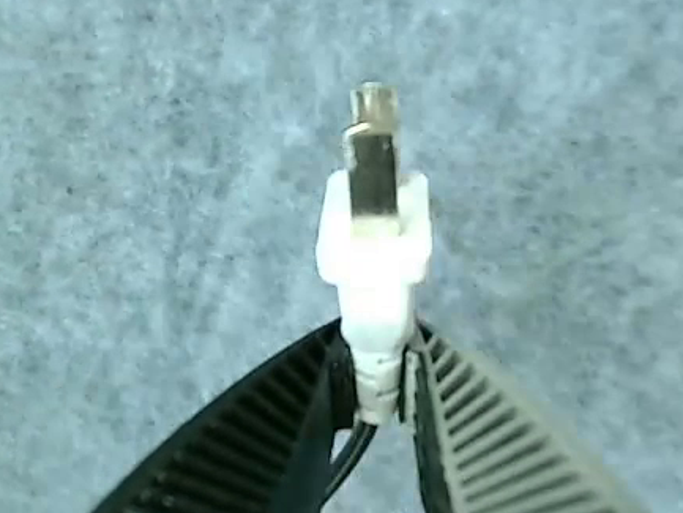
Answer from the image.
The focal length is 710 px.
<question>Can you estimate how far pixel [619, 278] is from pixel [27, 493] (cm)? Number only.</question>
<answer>15.1</answer>
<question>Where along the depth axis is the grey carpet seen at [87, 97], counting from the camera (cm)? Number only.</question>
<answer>13.8</answer>
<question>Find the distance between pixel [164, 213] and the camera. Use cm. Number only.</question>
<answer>14.8</answer>
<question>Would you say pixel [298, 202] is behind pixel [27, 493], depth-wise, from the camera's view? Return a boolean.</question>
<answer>false</answer>
